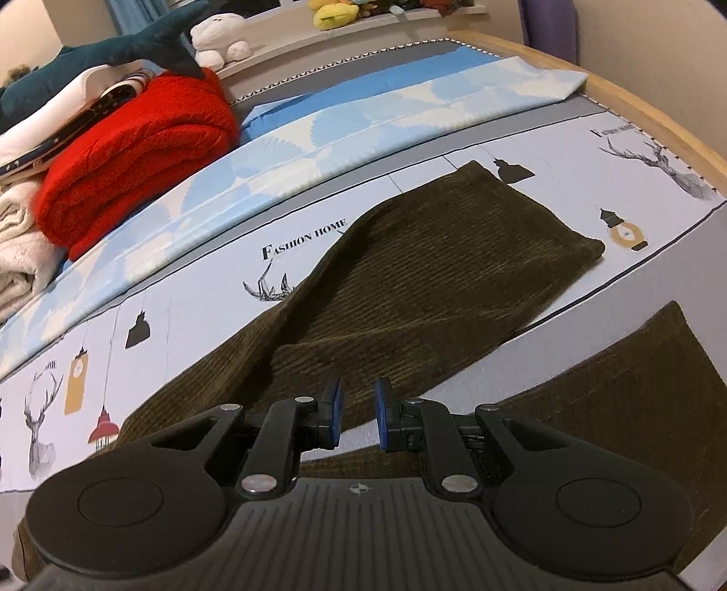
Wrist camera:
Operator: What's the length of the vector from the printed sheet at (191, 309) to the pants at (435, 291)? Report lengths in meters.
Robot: 0.339 meters.
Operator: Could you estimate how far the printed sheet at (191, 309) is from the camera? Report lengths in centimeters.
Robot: 45.1 centimeters.
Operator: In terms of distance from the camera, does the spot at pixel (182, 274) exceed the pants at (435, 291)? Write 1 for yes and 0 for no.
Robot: 1
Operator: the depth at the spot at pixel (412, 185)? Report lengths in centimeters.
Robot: 48.2 centimeters.
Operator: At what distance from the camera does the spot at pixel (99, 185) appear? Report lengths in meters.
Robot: 0.592 meters.
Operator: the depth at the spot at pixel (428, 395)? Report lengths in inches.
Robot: 11.8 inches.
